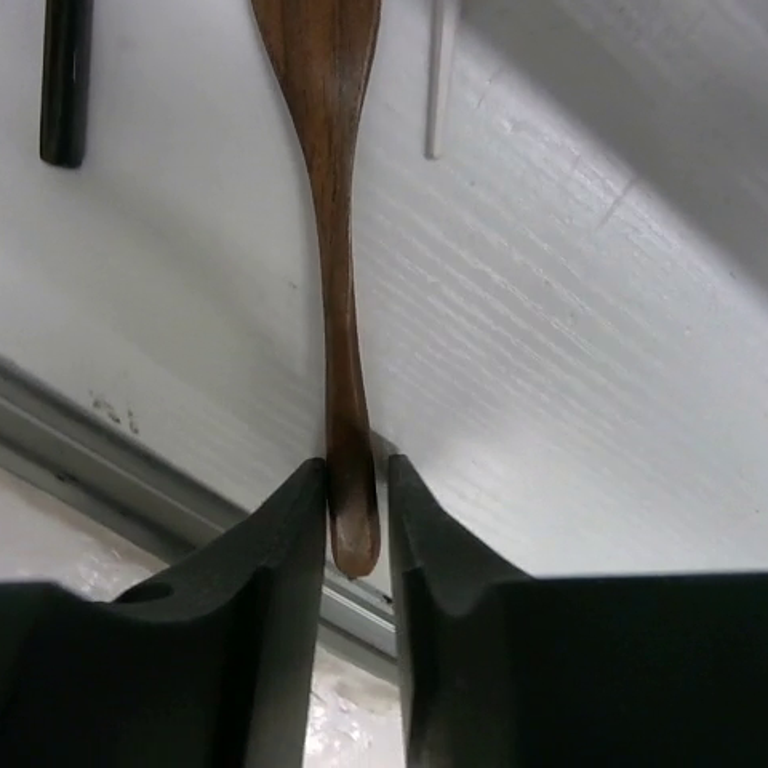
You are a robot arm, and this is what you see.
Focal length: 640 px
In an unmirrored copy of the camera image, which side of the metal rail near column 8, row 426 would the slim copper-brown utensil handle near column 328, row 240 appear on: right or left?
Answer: Right.
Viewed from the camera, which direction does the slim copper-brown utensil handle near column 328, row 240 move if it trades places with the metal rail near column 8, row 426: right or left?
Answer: Left.
